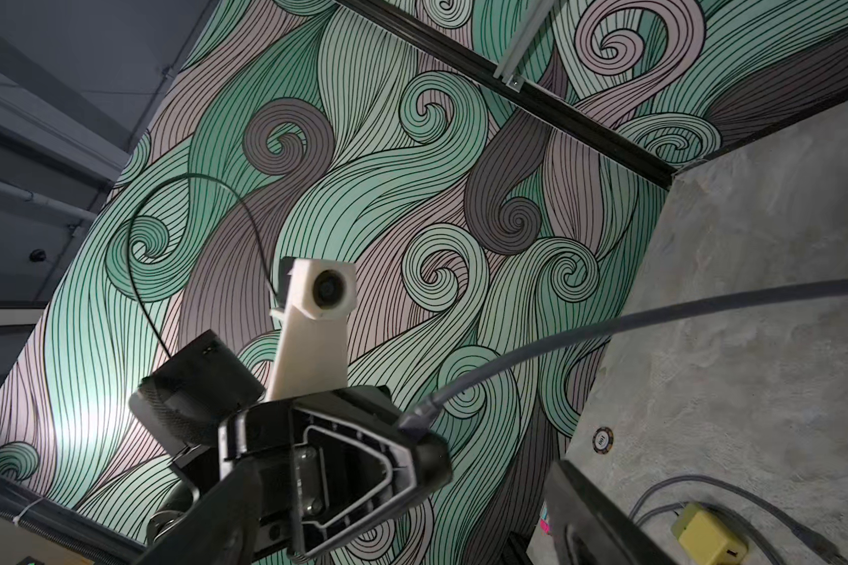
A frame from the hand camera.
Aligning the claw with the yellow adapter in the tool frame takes 30 centimeters right and 27 centimeters down.
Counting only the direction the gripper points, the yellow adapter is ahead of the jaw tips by 13 centimeters.
